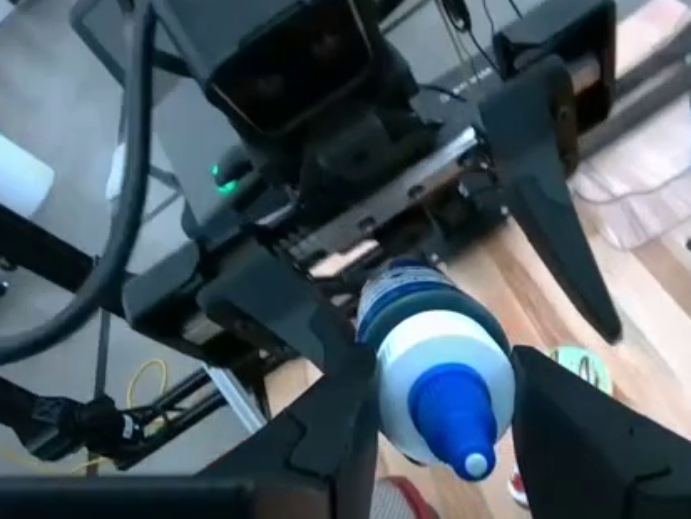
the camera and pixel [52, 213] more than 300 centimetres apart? yes
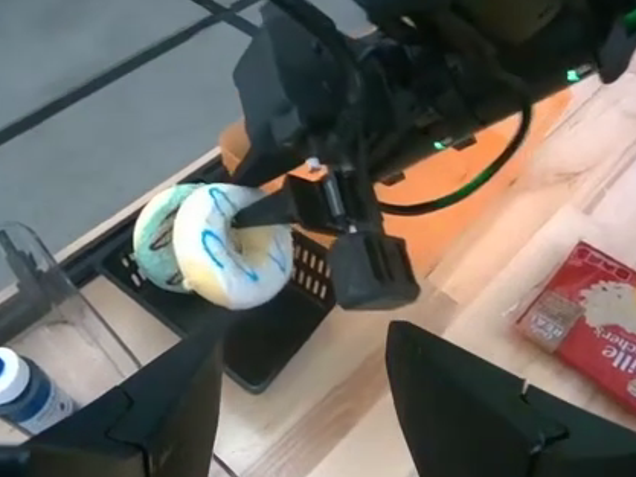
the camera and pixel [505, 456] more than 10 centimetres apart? no
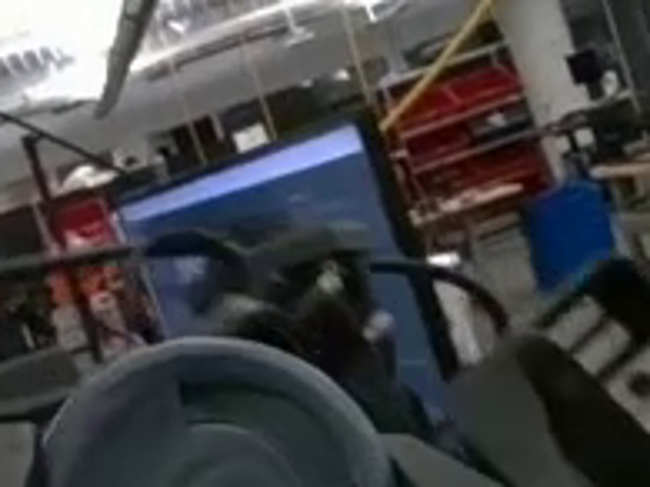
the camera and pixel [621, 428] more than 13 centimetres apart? yes
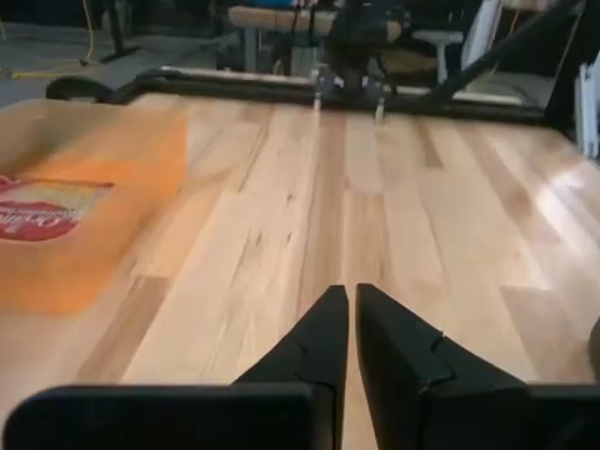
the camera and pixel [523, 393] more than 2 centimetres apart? yes
